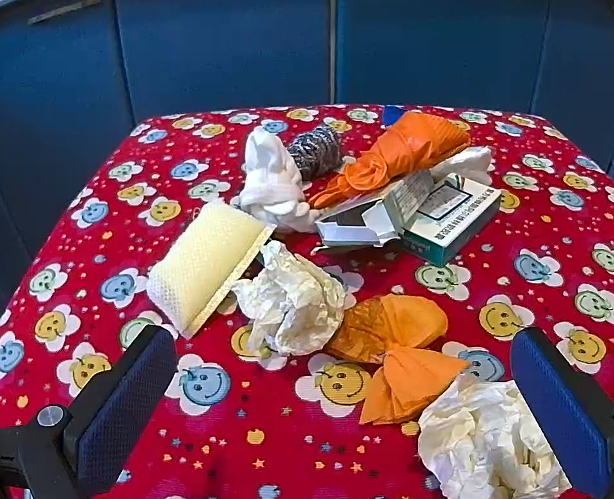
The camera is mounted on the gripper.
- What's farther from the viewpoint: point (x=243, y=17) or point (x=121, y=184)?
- point (x=243, y=17)
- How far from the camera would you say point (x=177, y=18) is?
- 562 millimetres
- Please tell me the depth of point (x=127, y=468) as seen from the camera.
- 163 millimetres
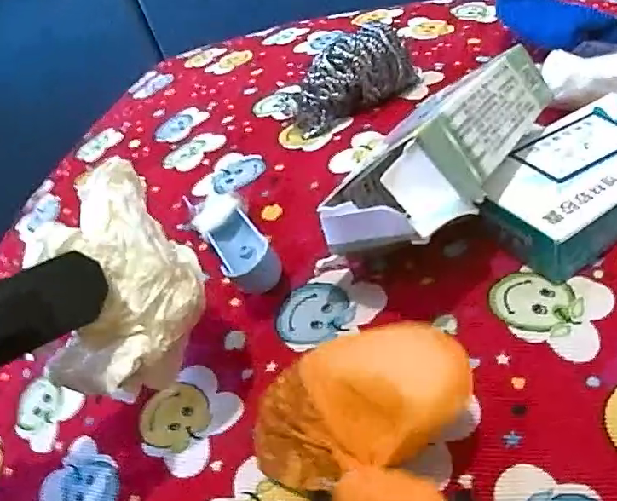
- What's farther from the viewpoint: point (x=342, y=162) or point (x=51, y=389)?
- point (x=342, y=162)
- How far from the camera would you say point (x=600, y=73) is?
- 195 millimetres
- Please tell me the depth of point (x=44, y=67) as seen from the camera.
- 653 millimetres
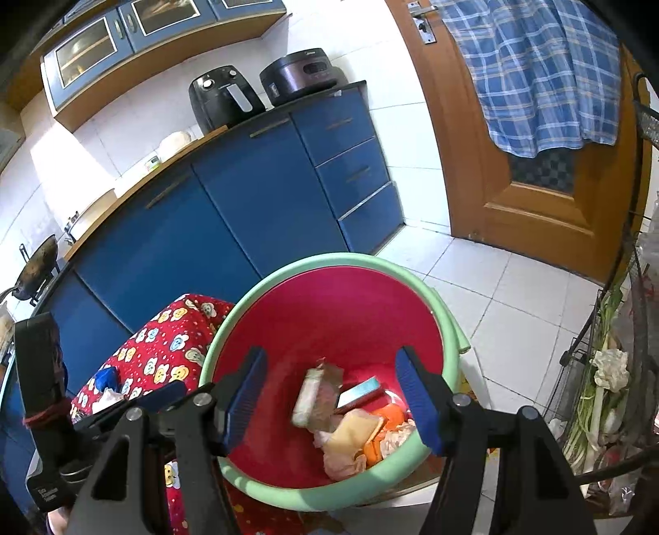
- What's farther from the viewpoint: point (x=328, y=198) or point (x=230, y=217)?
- point (x=328, y=198)
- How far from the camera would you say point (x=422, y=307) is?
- 214 millimetres
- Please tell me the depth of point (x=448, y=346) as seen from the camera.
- 158 millimetres
